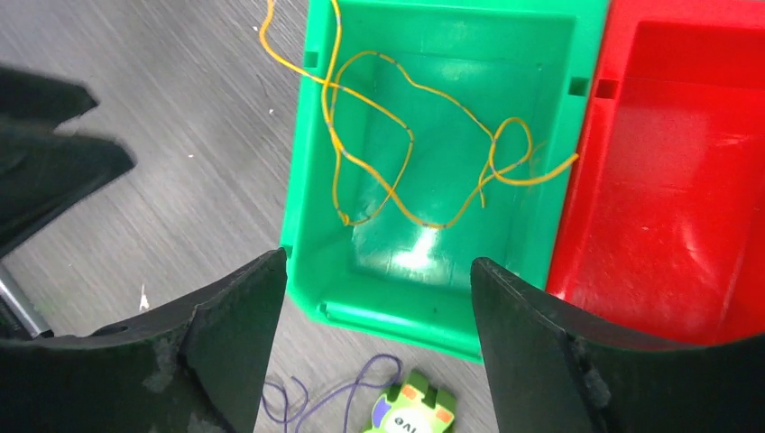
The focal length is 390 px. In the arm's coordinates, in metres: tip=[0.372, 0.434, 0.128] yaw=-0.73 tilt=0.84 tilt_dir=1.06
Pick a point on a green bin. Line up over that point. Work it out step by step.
Green bin: pixel (501, 51)
Where the gripper would land: (418, 233)
Error right in the image ≈ 0.047 m
Error up in the image ≈ 0.101 m
Image right, in the arm's axes = (cos(yaw), sin(yaw)) = (cos(-0.73), sin(-0.73)) = (0.745, -0.667)
Image up, in the arm's axes = (-sin(yaw), cos(yaw)) = (0.667, 0.745)
Move = error right × image right + error up × image up = 0.047 × (0.745, -0.667) + 0.101 × (0.667, 0.745) = (0.102, 0.044) m
Target = tip + move = (0.372, 0.434) + (0.102, 0.044) = (0.474, 0.478) m
Distance to move = √(0.102² + 0.044²) = 0.111 m
Already lined up (within 0.02 m)? 0.111 ≥ 0.02, so no
